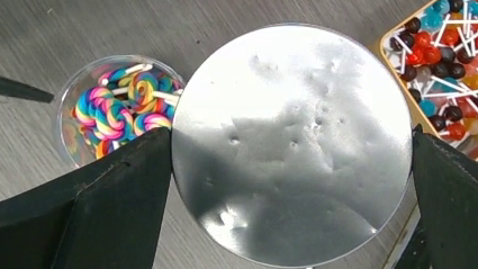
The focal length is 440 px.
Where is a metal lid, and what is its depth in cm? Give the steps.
Location: (291, 124)
Opposite edges: (291, 25), (291, 267)
Size in pixels = 267 - 25 = 242 px
Actual size: about 8.0 cm
Depth = focal length * actual size / size in pixels = 440 * 8.0 / 242 = 14.5 cm
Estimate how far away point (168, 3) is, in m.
0.33
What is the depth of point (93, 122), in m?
0.27
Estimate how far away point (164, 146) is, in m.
0.14
